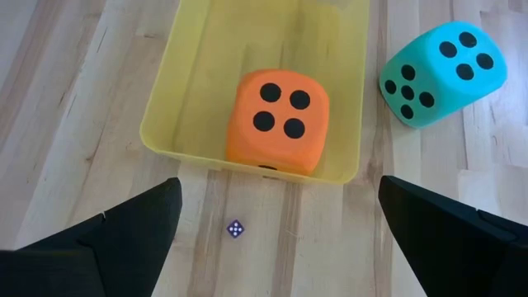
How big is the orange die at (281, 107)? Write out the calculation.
True span ~ 8.3 cm
Endpoints: (270, 167), (289, 70)
Apparent span = sqrt((289 - 270)**2 + (167 - 70)**2) = 99 px
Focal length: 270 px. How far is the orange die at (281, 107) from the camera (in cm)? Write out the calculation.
Depth = focal length * true span / apparent span = 270 * 8.3 / 99 = 22.6 cm
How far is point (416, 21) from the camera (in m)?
0.357
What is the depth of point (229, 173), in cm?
28.6
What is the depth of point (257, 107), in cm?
21.9
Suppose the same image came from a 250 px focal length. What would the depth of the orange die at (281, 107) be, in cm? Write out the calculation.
Depth = focal length * true span / apparent span = 250 * 8.3 / 99 = 21.0 cm
